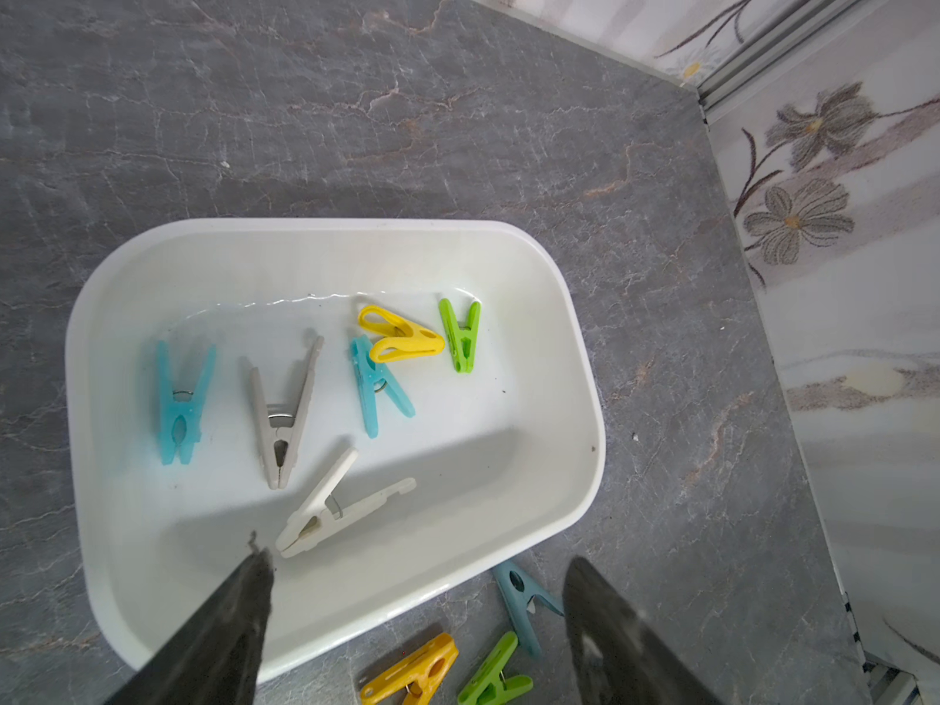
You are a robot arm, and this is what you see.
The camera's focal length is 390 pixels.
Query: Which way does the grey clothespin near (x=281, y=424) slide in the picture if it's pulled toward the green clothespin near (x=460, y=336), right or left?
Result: Right
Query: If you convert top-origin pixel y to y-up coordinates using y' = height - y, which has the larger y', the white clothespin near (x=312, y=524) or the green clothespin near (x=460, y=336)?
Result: The green clothespin
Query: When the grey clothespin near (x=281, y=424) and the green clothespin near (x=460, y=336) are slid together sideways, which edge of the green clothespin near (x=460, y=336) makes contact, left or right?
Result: Left
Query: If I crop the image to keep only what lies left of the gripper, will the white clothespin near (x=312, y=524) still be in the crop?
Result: Yes
